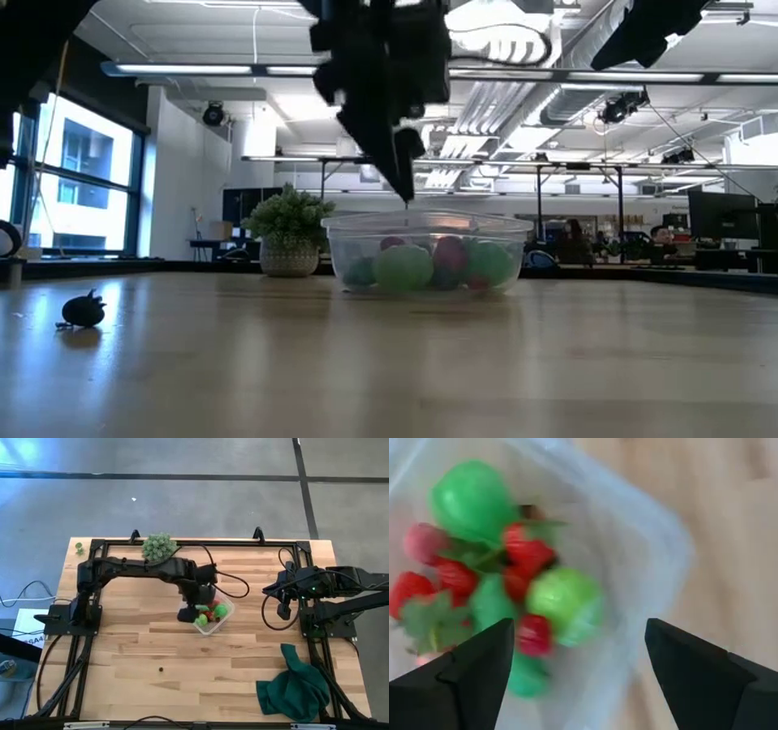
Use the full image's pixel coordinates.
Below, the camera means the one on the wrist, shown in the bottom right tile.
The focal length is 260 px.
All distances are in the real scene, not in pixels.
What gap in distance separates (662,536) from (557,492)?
98 mm

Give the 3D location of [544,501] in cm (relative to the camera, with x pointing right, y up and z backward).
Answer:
(-3.1, 6.5, -20.5)

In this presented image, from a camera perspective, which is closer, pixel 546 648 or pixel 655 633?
pixel 655 633

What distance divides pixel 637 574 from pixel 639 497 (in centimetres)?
6.6

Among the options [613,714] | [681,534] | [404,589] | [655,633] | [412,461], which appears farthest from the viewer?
[681,534]

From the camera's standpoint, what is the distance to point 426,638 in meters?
0.15

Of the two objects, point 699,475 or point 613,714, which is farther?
point 699,475

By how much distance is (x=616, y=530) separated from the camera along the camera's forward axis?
0.726 ft

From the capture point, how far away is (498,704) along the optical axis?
8.3cm

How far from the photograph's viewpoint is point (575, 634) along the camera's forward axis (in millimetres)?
172

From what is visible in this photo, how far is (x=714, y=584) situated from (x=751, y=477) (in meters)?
0.11

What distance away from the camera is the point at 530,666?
0.553ft

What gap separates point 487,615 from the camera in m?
0.15

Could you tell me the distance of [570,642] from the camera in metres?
0.17

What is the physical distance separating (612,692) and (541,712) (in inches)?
2.38

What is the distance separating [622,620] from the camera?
221mm

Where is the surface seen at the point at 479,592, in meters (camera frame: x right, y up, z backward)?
(-0.064, -0.005, -0.156)
